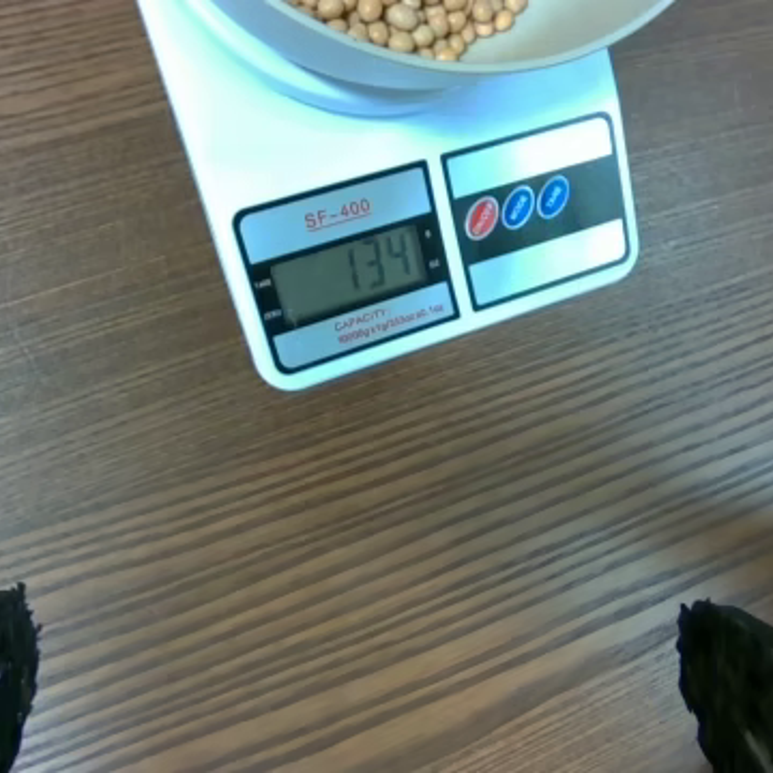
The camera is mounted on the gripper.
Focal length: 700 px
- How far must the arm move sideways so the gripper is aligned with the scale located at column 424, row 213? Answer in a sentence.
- It's 0.7 in to the right.
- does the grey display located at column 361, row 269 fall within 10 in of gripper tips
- Yep
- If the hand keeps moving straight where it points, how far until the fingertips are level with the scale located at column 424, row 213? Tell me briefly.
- 6.6 in ahead.
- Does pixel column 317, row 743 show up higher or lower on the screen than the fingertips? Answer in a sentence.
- In the picture, pixel column 317, row 743 appears lower than the fingertips.
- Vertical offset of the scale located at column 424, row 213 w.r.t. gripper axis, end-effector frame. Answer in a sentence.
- I'd say 0.8 in up.
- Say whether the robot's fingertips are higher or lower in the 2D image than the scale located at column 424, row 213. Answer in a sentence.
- In the 2D image, the robot's fingertips appear lower than the scale located at column 424, row 213.
